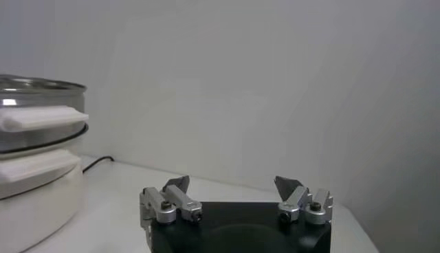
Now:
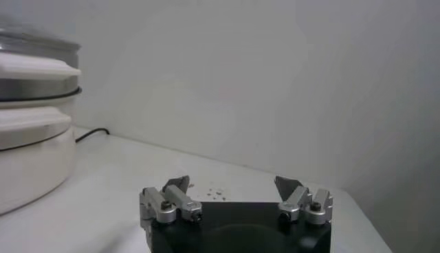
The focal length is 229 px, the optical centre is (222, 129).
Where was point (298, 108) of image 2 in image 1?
[294, 129]
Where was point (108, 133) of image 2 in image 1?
[113, 160]
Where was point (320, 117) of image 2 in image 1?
[316, 136]
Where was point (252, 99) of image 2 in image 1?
[250, 122]
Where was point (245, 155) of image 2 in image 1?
[246, 176]
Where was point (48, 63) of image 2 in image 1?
[58, 112]
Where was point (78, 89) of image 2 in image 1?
[85, 126]
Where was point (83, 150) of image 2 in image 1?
[91, 180]
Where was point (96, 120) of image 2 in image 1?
[101, 148]
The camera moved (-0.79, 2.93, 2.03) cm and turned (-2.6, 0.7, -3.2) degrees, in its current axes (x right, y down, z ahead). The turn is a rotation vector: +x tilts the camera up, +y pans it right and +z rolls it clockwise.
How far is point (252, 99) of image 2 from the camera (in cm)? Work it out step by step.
Same point in image 1: (250, 122)
Lens distortion: small
Without the rotation = (250, 122) rotated by (2.6, -0.7, 3.2) degrees = (248, 113)
Shift in y = 113 - 99 = 14 px
Pixels from centre = 113 - 129 = -16 px
Depth = (focal length * move down - pixels from centre * move ahead) / shift = (229 * 2.93 - (-16) * 2.03) / 14 = (670.97 - (-32.48)) / 14 = 703.45 / 14 = 50.2 cm
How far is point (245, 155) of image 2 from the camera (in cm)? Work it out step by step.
Same point in image 1: (246, 176)
Lens distortion: small
Without the rotation = (246, 176) rotated by (2.6, -0.7, 3.2) degrees = (241, 166)
Shift in y = 166 - 155 = 11 px
Pixels from centre = 166 - 129 = 37 px
Depth = (focal length * move down - pixels from centre * move ahead) / shift = (229 * 2.93 - 37 * 2.03) / 11 = (670.97 - 75.11) / 11 = 595.86 / 11 = 54.2 cm
